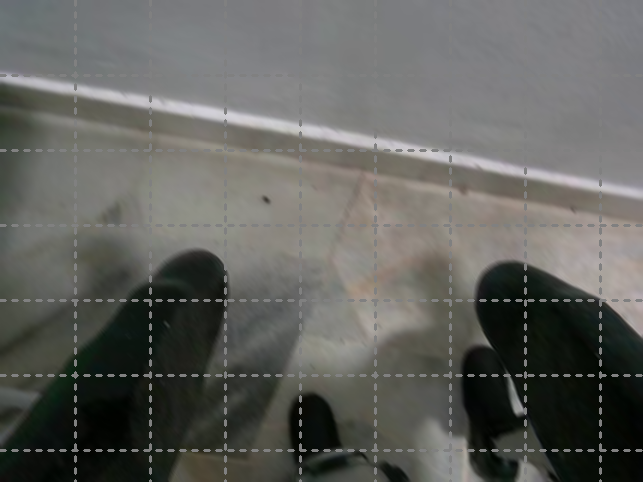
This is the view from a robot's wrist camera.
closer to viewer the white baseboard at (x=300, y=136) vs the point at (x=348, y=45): the point at (x=348, y=45)
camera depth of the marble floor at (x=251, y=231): 70 centimetres
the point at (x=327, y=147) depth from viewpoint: 67 centimetres
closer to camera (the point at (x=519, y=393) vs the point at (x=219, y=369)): the point at (x=519, y=393)
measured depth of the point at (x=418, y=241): 71 centimetres
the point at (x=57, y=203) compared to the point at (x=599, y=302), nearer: the point at (x=599, y=302)
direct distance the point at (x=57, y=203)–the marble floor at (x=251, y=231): 33 centimetres
